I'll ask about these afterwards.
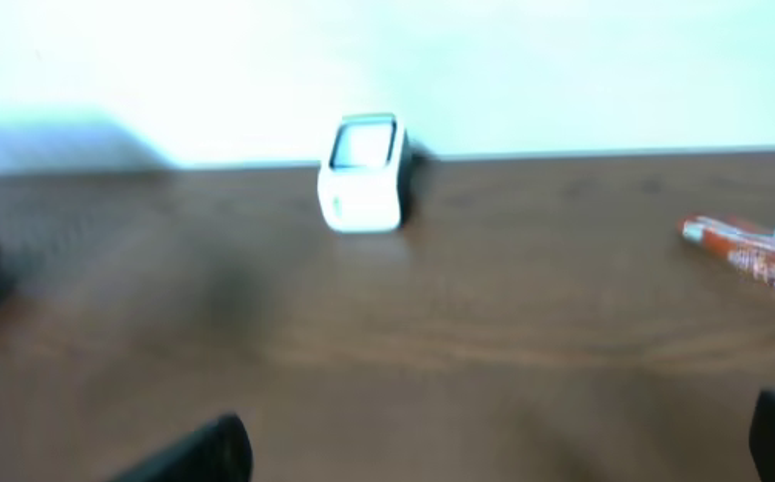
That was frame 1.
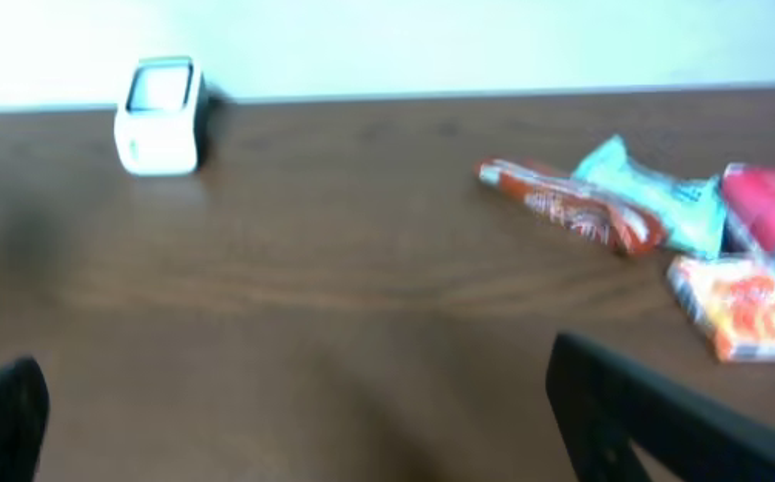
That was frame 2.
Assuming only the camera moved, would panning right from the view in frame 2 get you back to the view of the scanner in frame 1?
No.

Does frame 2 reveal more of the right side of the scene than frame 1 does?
Yes.

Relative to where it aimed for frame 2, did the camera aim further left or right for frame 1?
Left.

